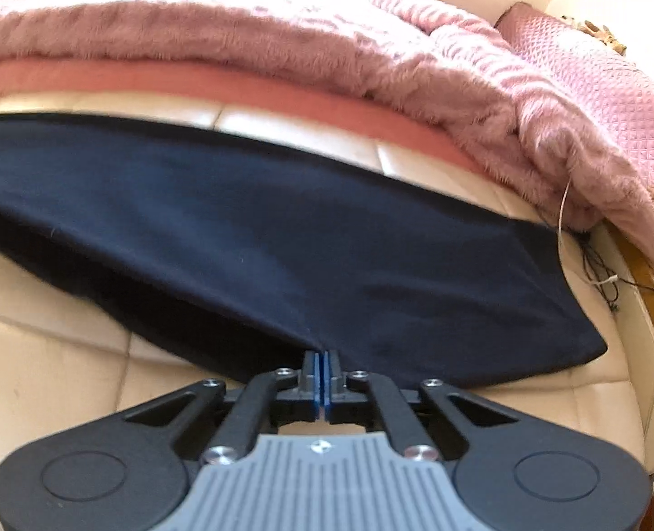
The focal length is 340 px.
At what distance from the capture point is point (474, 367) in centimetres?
23.7

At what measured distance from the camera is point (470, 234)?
1.111 ft

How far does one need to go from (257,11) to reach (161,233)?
398 mm

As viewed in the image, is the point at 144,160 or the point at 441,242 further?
the point at 441,242

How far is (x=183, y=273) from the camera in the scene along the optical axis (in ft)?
0.679

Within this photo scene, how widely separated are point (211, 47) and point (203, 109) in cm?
12.3

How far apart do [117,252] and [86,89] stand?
345mm

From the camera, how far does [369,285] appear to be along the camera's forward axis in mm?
252

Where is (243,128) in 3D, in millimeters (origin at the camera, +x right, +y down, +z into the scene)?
(-94, -157, 355)

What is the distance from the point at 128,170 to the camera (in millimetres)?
252

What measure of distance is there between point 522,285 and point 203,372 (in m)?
0.308

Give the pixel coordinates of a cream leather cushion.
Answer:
[32,357]

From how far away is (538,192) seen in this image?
0.471m

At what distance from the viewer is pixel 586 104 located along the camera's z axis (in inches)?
43.81

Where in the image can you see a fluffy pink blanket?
[281, 41]

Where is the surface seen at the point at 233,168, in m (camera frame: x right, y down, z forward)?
(-0.084, -0.087, 0.288)

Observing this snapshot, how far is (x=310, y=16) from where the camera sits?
45.0 centimetres

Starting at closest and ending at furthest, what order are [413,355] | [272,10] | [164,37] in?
[413,355] < [164,37] < [272,10]
